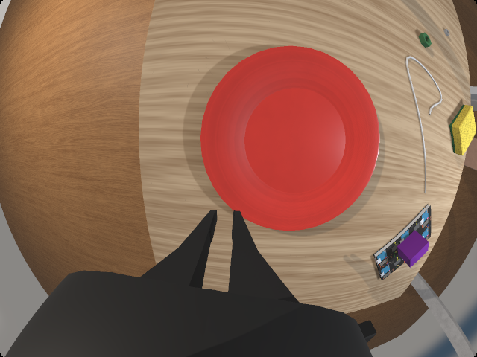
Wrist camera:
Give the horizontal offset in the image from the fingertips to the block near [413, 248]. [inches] 14.3 in right, approximately.
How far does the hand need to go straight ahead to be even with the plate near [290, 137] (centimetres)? Approx. 11.9 cm.
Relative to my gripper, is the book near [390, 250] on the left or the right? Easy: right.
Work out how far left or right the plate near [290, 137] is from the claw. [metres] Close to 0.071 m right.
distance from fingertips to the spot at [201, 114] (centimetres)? 14.7 cm in a straight line.
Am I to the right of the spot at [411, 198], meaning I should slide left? no
